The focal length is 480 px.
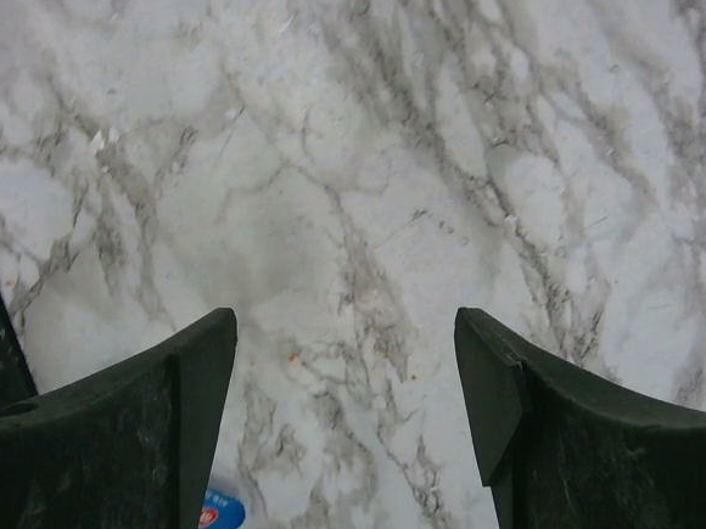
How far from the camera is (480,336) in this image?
0.117 metres

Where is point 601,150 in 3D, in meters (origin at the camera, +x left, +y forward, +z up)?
(-0.177, 0.331, 0.081)

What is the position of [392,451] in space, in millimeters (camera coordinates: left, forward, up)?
(-26, 318, -124)

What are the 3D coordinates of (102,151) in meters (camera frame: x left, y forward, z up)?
(0.144, 0.277, 0.065)

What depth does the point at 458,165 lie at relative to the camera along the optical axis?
31.4cm

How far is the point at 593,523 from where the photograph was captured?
2.66 inches

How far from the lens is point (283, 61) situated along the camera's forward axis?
291 mm

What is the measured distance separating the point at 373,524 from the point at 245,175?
242mm

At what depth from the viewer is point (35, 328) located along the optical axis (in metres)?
0.277

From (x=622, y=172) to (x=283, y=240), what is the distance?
0.245 meters

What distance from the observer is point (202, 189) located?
288mm

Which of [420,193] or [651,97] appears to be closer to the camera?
[420,193]

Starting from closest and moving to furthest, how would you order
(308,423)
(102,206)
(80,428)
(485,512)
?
(80,428) < (102,206) < (308,423) < (485,512)

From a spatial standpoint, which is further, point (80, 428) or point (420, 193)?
point (420, 193)

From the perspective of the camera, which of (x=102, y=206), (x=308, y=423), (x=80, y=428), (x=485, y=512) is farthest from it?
(x=485, y=512)

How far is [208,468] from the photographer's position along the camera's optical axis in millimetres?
120

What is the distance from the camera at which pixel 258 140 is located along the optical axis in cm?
29.1

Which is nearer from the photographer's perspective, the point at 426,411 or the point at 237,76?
the point at 237,76

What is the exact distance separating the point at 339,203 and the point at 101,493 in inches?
9.54

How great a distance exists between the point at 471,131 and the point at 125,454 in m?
0.287

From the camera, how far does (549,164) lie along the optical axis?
1.067 ft

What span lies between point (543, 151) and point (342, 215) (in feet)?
0.482

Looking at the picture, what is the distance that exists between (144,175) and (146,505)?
0.232 meters
